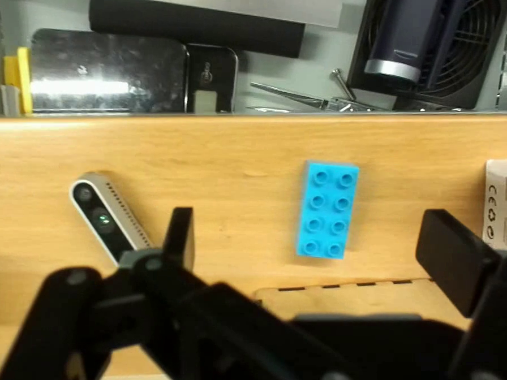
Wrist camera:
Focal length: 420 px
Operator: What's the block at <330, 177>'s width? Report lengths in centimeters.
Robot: 3.6 cm
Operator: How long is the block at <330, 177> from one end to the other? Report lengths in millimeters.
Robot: 71 mm
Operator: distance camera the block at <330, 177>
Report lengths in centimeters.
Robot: 29.4 cm
